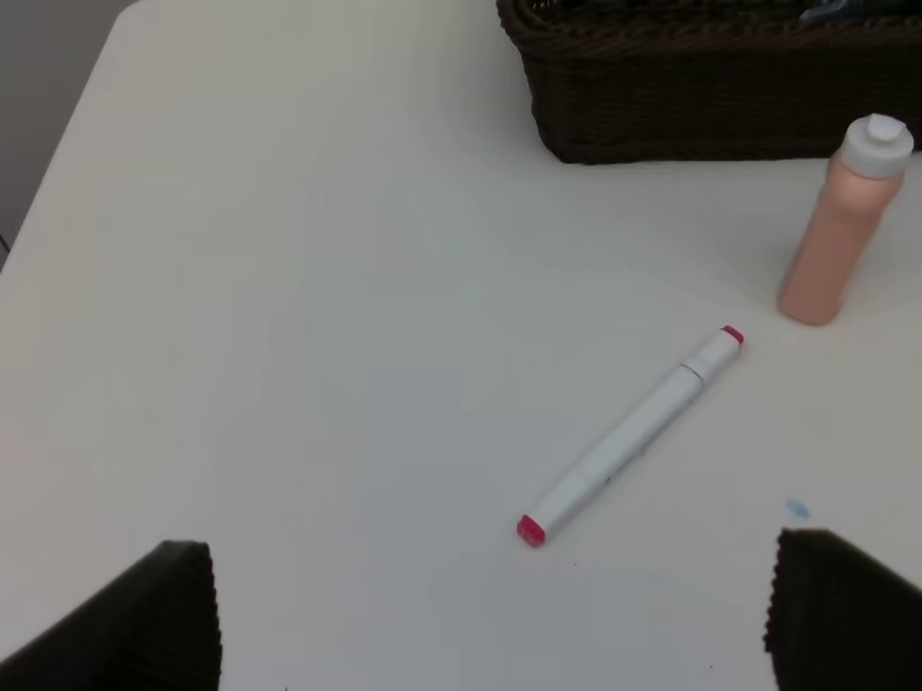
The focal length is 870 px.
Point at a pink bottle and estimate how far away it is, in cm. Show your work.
Position in the image: (843, 222)
Opposite edges: (815, 204), (873, 233)
Apparent size = sqrt((873 - 815)^2 + (233 - 204)^2) = 65 px
Physical size ≈ 2.7 cm
Distance = focal length * physical size / apparent size = 870 * 2.7 / 65 = 36.1 cm
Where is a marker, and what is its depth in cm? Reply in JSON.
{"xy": [633, 436], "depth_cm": 38.4}
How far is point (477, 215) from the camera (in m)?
0.491
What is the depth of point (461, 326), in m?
0.441
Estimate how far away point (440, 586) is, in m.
0.355
